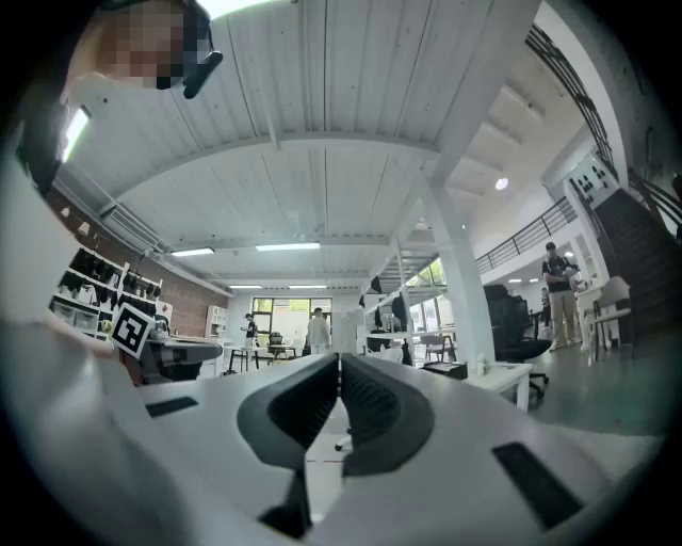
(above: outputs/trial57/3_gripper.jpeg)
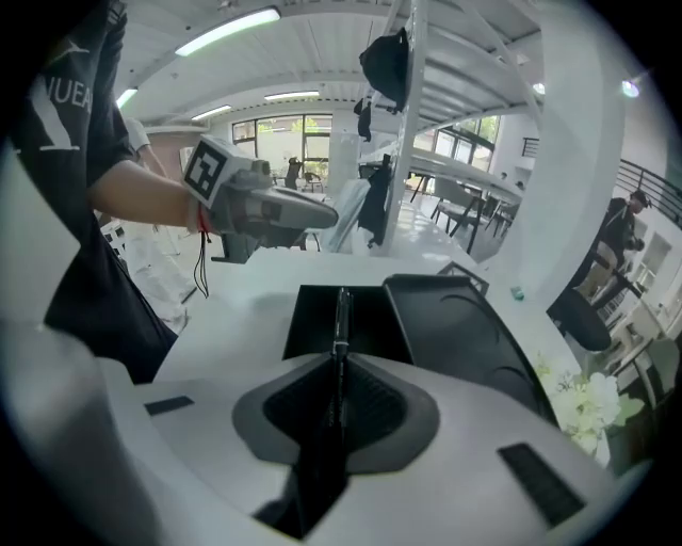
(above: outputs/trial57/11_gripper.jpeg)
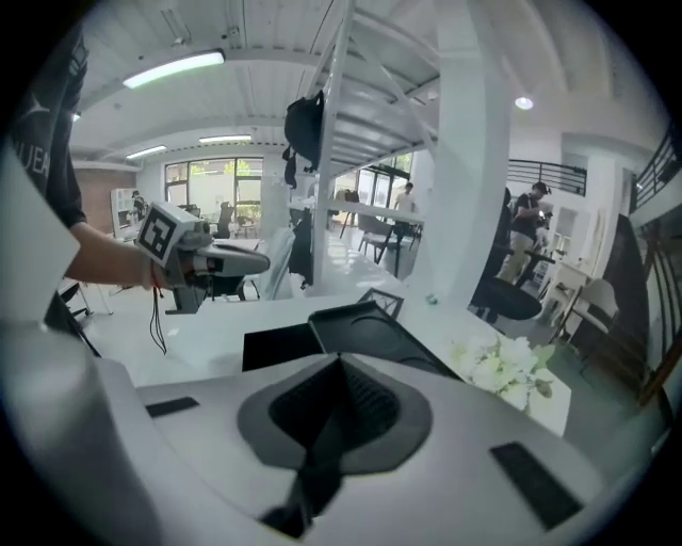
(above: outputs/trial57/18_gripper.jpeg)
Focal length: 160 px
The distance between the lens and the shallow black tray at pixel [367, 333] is 25 cm.
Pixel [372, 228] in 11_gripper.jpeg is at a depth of 48 cm.
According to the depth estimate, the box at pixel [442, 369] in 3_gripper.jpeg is 72 cm from the camera.
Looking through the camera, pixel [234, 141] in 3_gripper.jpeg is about 122 cm away.
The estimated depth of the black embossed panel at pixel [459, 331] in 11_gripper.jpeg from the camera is 15 cm.
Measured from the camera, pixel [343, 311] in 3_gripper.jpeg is 558 cm away.
